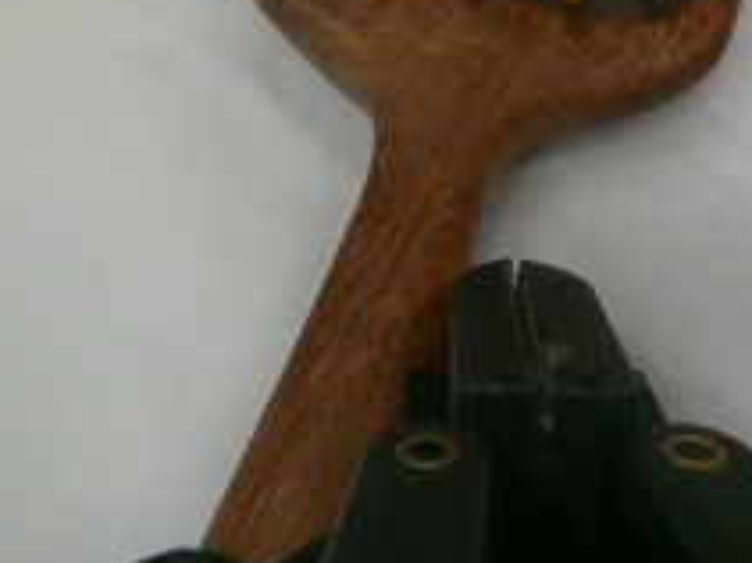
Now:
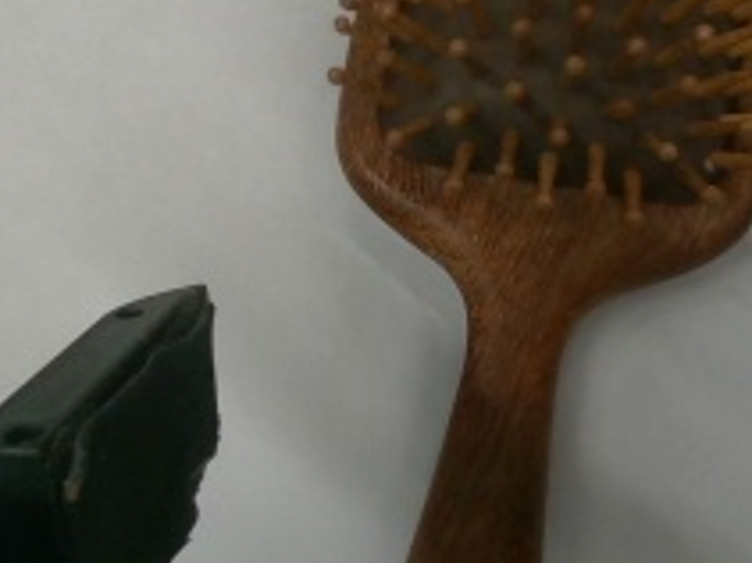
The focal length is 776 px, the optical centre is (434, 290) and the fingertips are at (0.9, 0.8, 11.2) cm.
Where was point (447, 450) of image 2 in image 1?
[334, 270]
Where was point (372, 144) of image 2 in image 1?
out of view
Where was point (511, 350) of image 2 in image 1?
[422, 160]
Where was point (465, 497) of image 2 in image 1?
[344, 326]
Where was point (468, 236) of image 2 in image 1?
[381, 42]
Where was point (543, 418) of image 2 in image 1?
[457, 244]
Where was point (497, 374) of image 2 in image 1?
[403, 185]
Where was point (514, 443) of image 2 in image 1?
[418, 264]
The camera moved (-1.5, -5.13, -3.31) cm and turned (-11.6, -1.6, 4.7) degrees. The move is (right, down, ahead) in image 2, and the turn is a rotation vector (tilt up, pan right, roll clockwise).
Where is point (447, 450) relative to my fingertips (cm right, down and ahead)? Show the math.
In image 1: (334, 270)
Lens distortion: small
Corrected for the turn = (334, 270) rotated by (11.6, 1.6, -4.7) degrees = (346, 118)
Shift in y = 118 - 450 = -332 px
Pixels from centre = 118 - 290 = -172 px
Depth = (focal length × move down - pixels from centre × move ahead) / shift = (776 × (-5.13) - (-172) × (-3.31)) / (-332) = (-3980.88 - 569.32) / (-332) = -4550.2 / (-332) = 13.7 cm
Right of the camera = (x - centre x) × depth / focal length = (447 - 434) × 13.7 / 776 = 0.2 cm
Down from the camera = (y - centre y) × depth / focal length = (450 - 290) × 13.7 / 776 = 2.8 cm
Offset = (right, down, depth) - fingertips = (0.2, 2.8, 13.7) - (0.9, 0.8, 11.2) = (-0.7, 2.0, 2.5) cm
If I closed now, would that point be between the fingertips? no
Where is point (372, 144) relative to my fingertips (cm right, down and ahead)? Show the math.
In image 1: out of view, so can't triangulate
Depth ≈ 14.4 cm
Right of the camera = (x - centre x) × depth / focal length = (372 - 434) × 14.4 / 776 = -1.2 cm
Down from the camera = (y - centre y) × depth / focal length = (144 - 290) × 14.4 / 776 = -2.7 cm
Offset = (right, down, depth) - fingertips = (-1.2, -2.7, 14.4) - (0.9, 0.8, 11.2) = (-2.1, -3.5, 3.2) cm
If I closed now, would that point be between the fingertips? no
